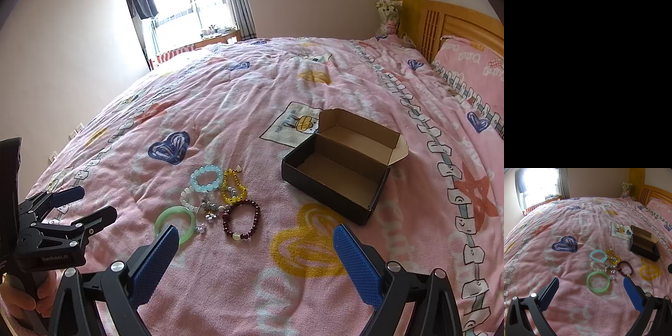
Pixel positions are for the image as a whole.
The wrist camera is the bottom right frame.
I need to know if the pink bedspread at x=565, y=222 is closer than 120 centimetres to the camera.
yes

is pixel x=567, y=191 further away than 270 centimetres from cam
no

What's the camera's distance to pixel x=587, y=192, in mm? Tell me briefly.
The camera sees pixel x=587, y=192 at a depth of 1500 millimetres.

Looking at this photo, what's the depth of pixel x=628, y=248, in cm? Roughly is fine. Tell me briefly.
Seen from the camera, pixel x=628, y=248 lies at a depth of 32 centimetres.

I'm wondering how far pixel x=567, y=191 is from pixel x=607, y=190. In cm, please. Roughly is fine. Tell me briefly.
Going straight from pixel x=607, y=190 to pixel x=567, y=191 covers 118 centimetres.

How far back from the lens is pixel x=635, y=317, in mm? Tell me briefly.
Pixel x=635, y=317 has a depth from the camera of 138 millimetres.

